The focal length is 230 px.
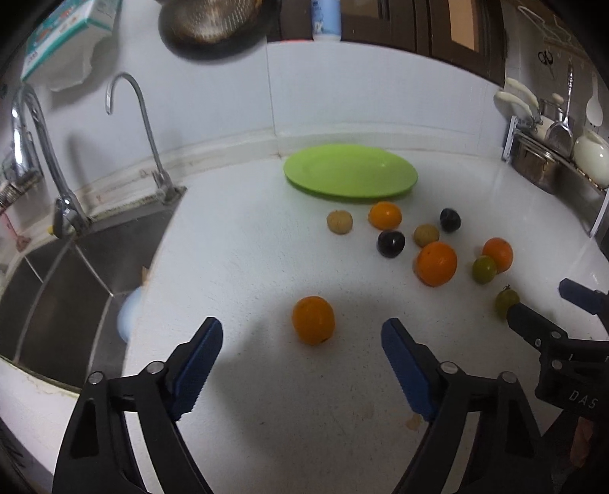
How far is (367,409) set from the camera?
0.410ft

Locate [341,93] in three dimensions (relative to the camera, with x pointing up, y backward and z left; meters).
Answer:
(0.331, -0.380, -0.080)

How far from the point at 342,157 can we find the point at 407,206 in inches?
7.00

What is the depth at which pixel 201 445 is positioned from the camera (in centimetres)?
10.7

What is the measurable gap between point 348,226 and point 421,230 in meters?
0.079

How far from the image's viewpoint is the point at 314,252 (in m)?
0.234

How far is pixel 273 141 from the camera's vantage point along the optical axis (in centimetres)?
42.5

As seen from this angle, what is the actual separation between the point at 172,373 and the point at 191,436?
0.320ft

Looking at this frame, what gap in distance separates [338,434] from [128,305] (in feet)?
1.377

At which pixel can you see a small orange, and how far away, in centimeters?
(312, 320), 15.1 centimeters

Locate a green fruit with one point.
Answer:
[506, 298]

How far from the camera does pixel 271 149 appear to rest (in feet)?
1.426

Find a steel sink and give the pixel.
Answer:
(61, 281)

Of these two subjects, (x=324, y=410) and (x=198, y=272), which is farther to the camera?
(x=198, y=272)

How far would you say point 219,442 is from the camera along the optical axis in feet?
0.363

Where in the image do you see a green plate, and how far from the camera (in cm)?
[350,175], 35.2 cm

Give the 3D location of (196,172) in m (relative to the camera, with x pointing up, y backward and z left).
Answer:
(0.179, -0.433, 0.220)

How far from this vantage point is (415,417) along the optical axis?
0.115 meters

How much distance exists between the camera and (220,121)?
0.383 m

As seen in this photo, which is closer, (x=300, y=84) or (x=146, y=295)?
(x=146, y=295)
